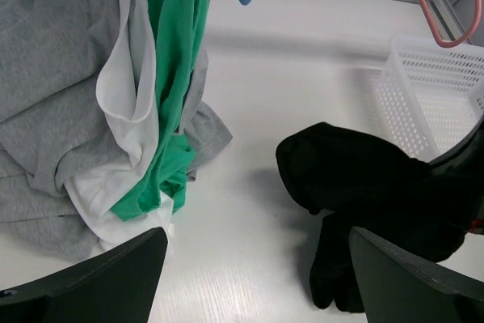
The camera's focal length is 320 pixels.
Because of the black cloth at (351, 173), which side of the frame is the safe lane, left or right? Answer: left
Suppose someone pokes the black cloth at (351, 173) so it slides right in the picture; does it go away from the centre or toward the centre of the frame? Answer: away from the centre
